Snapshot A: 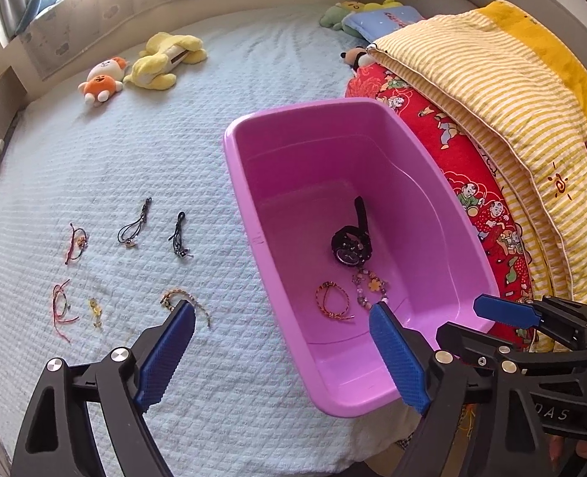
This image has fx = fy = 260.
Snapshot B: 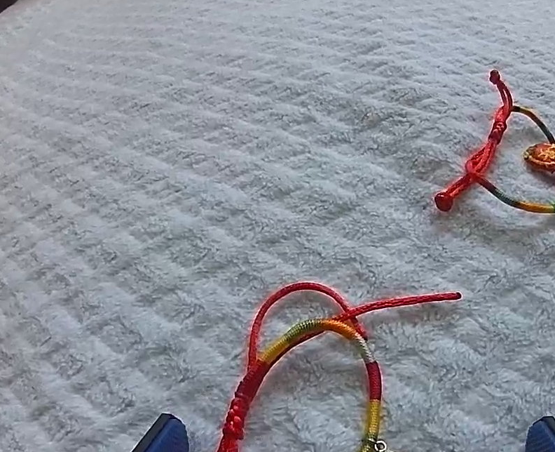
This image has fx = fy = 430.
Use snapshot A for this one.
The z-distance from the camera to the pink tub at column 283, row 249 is 43 cm.
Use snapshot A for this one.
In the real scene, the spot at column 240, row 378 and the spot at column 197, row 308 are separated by 13 cm, point to point.
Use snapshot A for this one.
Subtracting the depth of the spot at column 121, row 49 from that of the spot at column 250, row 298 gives -28 cm.
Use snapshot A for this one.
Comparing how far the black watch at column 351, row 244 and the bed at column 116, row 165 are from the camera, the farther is the bed.
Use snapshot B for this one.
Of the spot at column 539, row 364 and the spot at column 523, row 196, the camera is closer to the spot at column 539, row 364.
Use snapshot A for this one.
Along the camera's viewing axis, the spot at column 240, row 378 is 34 cm out.
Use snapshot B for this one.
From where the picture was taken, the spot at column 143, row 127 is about 21 cm away.
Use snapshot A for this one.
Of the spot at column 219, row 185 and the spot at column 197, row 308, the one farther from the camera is the spot at column 219, row 185.
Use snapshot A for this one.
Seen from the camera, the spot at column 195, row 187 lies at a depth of 46 cm.
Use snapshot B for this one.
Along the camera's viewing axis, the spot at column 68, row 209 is 18 cm out.
